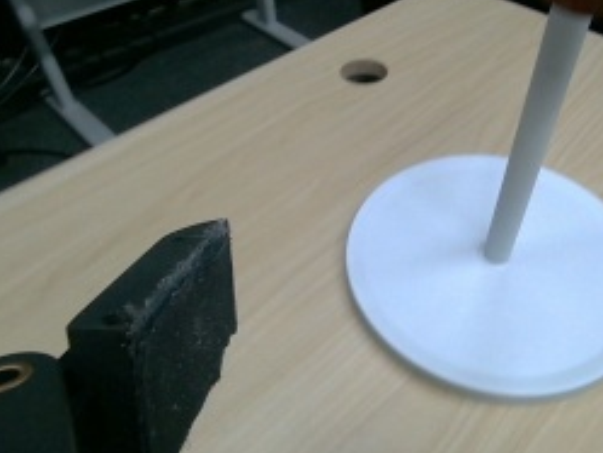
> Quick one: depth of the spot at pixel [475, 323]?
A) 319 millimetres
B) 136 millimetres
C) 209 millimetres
A
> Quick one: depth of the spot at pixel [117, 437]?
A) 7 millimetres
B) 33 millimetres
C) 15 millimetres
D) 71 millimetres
D
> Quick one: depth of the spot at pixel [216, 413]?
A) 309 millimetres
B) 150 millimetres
A
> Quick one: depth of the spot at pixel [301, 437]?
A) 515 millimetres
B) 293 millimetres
B
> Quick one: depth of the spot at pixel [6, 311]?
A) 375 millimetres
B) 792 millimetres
A
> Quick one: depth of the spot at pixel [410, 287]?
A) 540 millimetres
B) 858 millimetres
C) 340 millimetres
C
